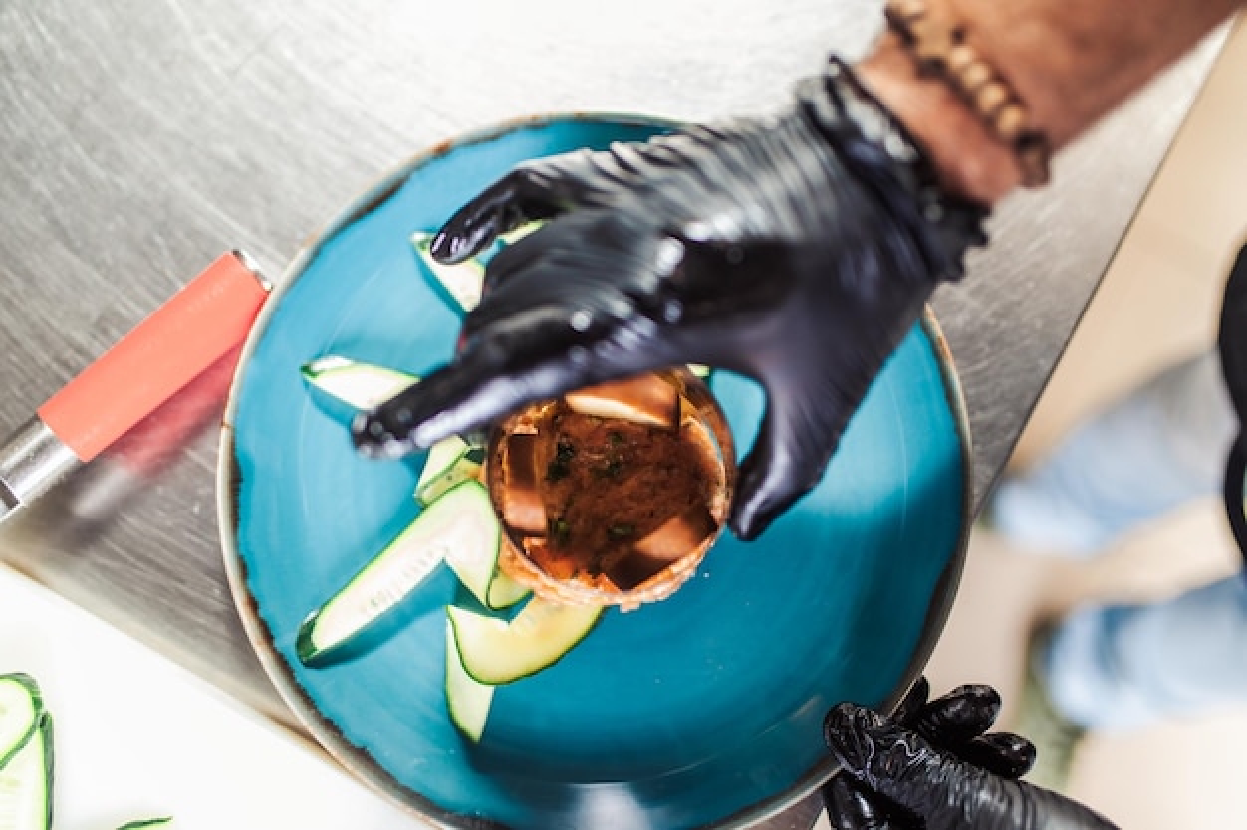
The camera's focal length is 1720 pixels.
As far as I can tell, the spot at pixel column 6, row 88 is 70.4 centimeters from the camera.
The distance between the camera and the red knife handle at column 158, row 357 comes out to 67.2 centimeters.
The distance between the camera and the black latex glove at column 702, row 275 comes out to 48.1 centimeters.
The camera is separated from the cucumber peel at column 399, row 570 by 63.2 centimeters.
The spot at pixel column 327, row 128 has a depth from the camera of 70.7 centimeters.
